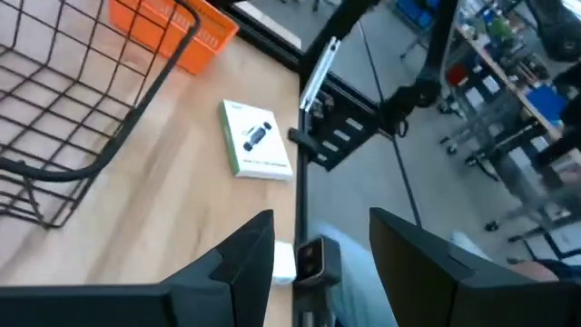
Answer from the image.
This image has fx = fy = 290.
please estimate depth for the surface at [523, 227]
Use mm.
3080 millimetres
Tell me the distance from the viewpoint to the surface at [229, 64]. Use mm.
488 millimetres
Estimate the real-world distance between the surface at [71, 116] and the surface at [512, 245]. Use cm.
399.2 centimetres
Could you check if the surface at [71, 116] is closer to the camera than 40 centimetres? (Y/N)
Y
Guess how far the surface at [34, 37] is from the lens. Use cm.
30.3 centimetres
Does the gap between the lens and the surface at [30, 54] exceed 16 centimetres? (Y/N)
Y
